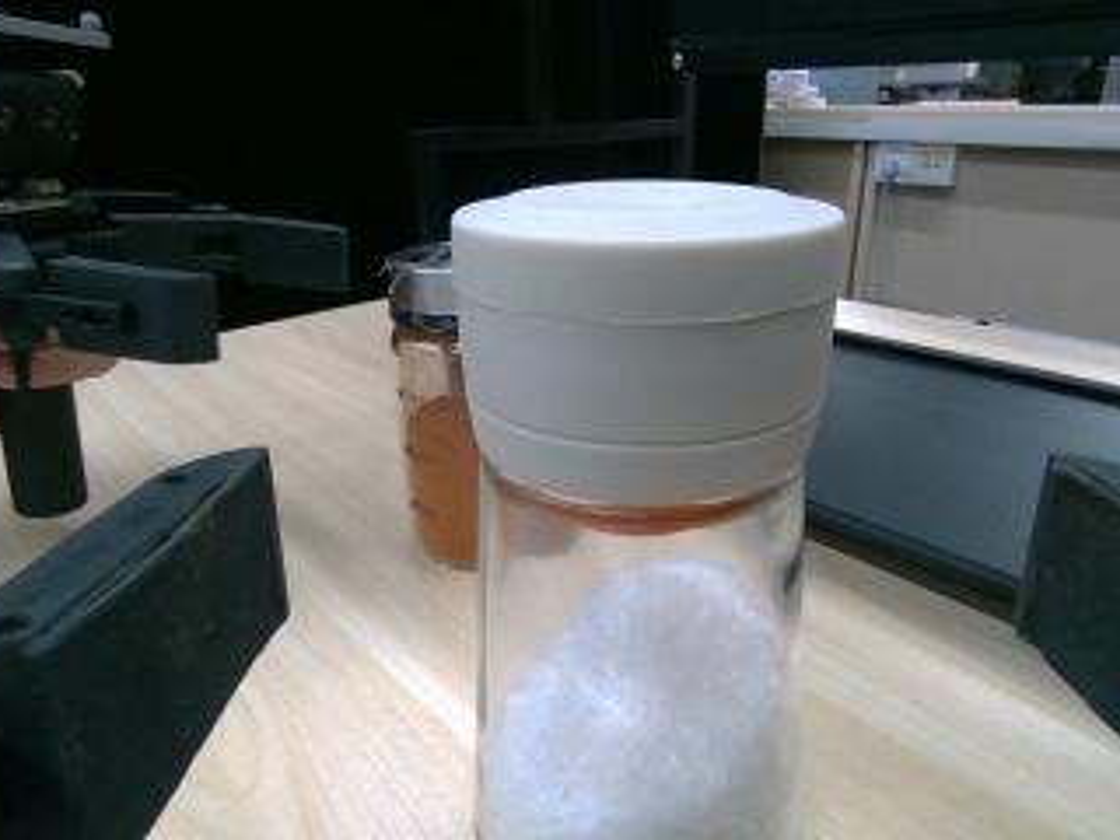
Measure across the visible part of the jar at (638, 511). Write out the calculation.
Real size ≈ 5.0 cm
Edge pixels: (481, 511), (803, 511)
Size in the image = 803 − 481 = 322 px
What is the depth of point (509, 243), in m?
0.09
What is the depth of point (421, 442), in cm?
25.5
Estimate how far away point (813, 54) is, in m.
0.41
